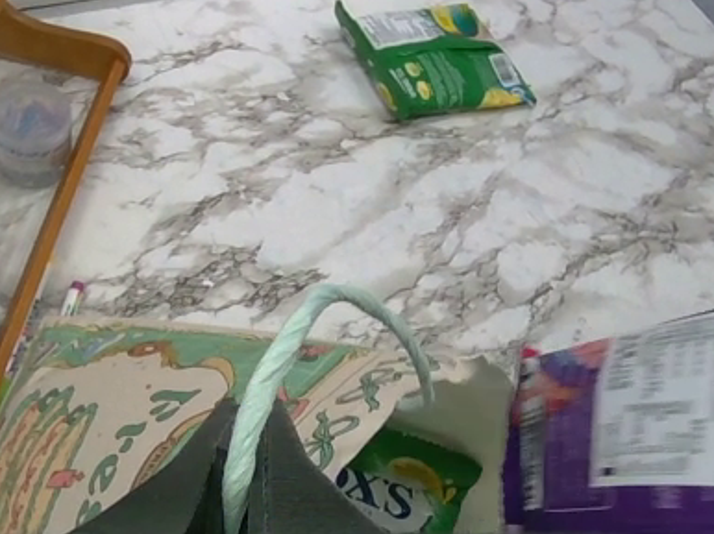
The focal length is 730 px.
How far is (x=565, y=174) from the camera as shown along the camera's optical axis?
0.676 metres

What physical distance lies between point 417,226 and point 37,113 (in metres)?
0.304

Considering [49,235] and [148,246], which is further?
[148,246]

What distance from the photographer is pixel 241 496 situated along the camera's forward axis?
0.292 feet

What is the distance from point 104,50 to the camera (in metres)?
0.582

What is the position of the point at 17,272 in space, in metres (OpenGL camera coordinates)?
(-0.243, -0.003, -0.497)

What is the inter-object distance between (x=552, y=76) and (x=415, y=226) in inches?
9.89

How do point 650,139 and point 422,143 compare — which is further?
point 650,139

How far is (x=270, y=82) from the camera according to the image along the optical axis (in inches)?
25.80

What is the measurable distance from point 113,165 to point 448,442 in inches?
14.12

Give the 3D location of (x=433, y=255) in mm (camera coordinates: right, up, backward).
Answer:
(60, 8, -593)

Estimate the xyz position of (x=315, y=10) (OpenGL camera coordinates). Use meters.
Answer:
(-0.042, 0.248, -0.721)

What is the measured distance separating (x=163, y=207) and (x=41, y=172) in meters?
0.094

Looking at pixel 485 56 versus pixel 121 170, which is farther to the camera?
pixel 485 56

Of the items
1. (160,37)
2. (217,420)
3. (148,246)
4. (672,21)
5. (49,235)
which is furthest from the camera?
(672,21)

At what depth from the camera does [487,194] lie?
0.641 metres

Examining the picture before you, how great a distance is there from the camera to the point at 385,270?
574 mm

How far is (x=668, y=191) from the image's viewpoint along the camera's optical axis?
2.283 feet

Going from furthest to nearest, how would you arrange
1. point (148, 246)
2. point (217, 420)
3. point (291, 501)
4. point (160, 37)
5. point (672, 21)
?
point (672, 21)
point (160, 37)
point (148, 246)
point (217, 420)
point (291, 501)

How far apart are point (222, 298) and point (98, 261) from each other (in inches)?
3.75

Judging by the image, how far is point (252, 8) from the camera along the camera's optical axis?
27.63 inches

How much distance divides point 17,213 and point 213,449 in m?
0.481

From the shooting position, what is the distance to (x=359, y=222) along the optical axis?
593 millimetres
